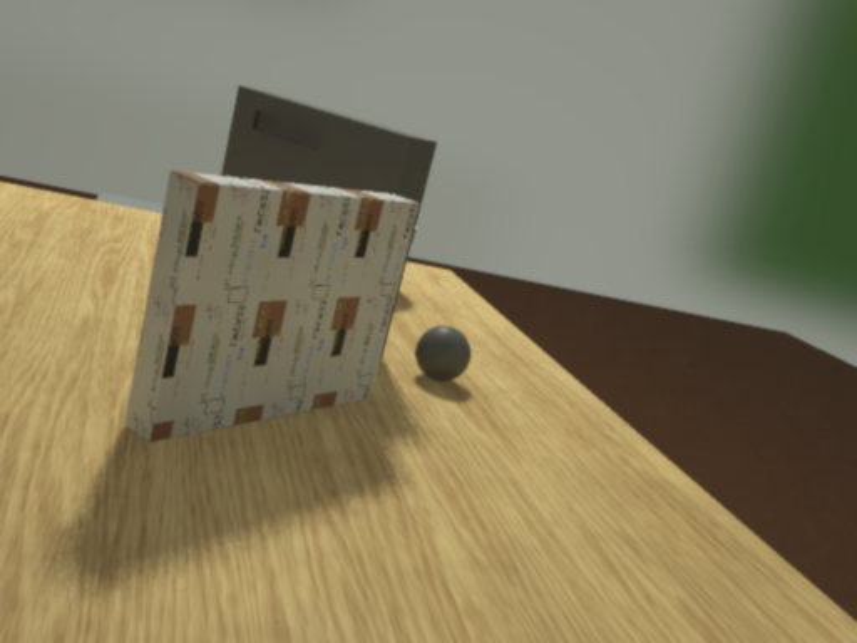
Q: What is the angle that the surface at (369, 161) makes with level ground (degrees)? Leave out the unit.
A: 90
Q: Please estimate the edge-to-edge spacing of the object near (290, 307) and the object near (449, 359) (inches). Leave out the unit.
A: 2.6
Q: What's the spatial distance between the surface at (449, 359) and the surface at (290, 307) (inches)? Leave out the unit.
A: 6.6
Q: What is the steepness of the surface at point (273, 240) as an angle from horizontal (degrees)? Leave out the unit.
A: 90
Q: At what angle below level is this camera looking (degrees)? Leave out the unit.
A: 14
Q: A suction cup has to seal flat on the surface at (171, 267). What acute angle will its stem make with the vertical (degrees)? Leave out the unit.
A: 90
